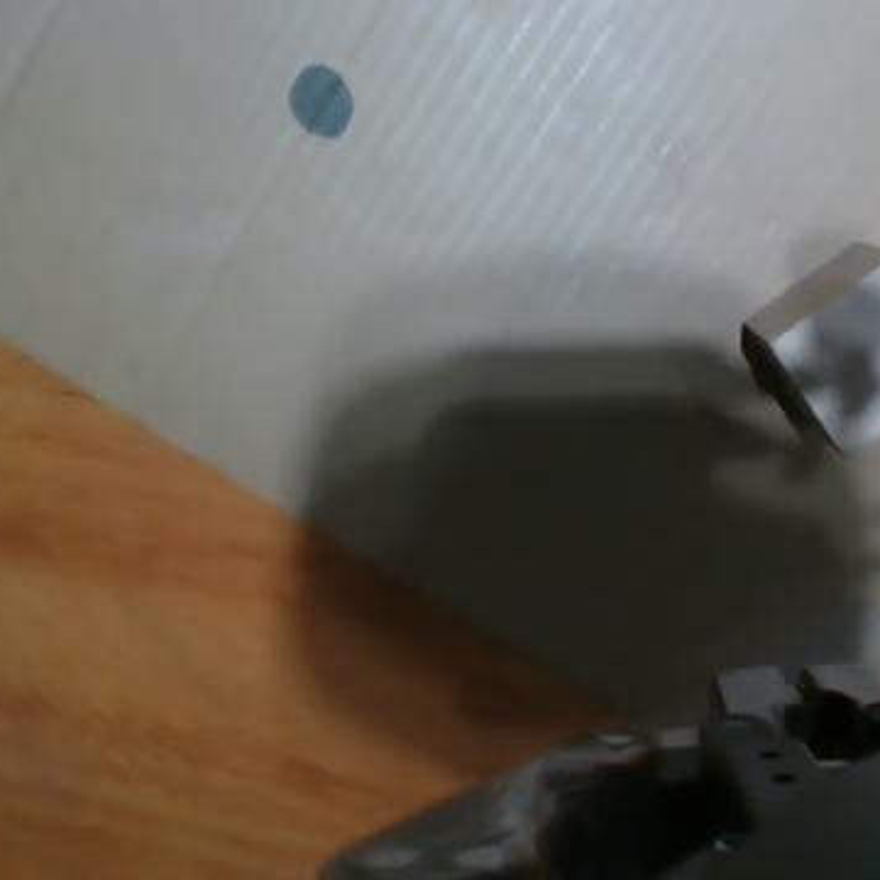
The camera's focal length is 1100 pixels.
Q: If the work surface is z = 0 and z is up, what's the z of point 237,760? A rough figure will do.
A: ~0 millimeters
